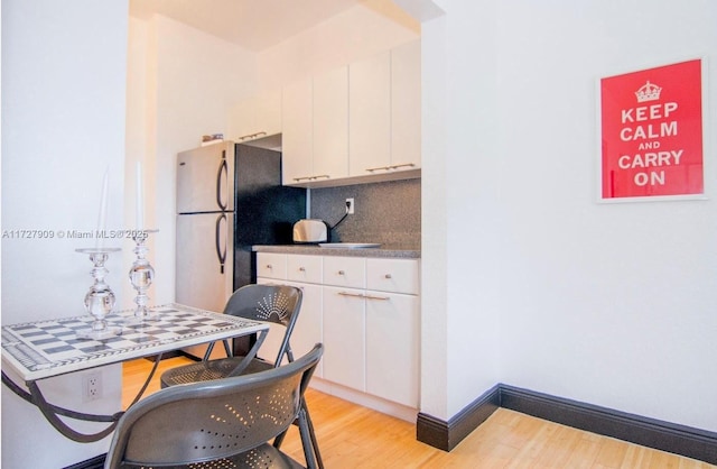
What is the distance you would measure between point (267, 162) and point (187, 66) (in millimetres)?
1250

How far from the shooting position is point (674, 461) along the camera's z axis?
6.05ft

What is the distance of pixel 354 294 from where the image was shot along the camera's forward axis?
7.79 ft

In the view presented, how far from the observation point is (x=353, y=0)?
10.3 feet

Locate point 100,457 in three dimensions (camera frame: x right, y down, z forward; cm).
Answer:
(-104, 90, 167)

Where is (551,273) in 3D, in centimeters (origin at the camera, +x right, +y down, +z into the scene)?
(107, 21, 228)

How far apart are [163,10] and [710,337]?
414 cm

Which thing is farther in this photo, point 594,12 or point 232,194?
point 232,194

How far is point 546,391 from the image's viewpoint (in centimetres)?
230

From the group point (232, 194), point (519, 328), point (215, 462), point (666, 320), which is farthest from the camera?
point (232, 194)

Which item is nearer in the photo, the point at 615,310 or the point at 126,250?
the point at 615,310

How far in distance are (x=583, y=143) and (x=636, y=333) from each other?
3.28ft

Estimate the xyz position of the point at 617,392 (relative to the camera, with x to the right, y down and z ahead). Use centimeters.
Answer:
(130, 79, 208)

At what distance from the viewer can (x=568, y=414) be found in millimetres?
2197

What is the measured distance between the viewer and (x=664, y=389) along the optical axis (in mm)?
1954

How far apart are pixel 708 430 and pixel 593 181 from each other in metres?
1.24

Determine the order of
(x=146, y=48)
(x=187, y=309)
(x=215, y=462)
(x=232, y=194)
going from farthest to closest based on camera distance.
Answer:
1. (x=146, y=48)
2. (x=232, y=194)
3. (x=187, y=309)
4. (x=215, y=462)

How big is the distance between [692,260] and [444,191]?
1.17 meters

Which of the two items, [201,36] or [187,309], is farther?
[201,36]

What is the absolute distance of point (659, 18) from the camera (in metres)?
1.97

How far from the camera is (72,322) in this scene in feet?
4.65

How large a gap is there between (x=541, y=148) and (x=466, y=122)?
510 mm

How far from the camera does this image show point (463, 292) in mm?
2113
